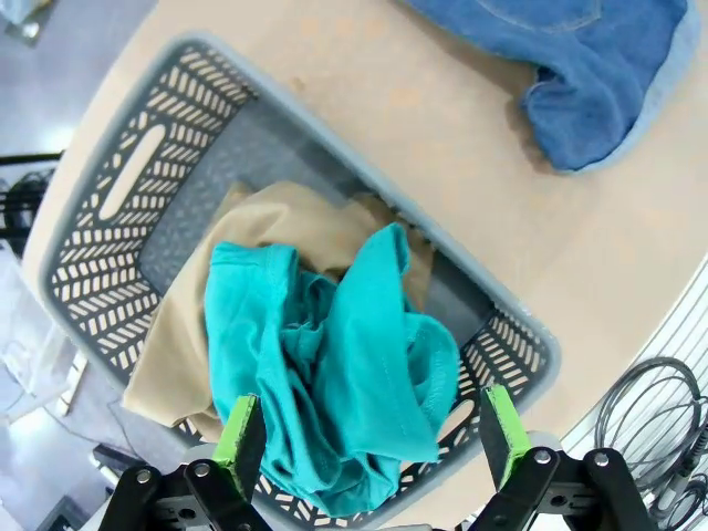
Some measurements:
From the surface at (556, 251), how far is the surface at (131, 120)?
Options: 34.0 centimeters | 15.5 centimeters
34.0 centimeters
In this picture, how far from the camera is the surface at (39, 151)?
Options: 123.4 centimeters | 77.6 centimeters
123.4 centimeters
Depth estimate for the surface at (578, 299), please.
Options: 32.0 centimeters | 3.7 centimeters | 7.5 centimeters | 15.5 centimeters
32.0 centimeters
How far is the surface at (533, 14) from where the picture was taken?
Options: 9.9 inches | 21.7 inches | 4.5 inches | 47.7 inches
9.9 inches
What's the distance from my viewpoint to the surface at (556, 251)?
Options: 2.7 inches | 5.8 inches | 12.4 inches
12.4 inches
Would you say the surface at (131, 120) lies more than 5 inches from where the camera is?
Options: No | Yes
Yes
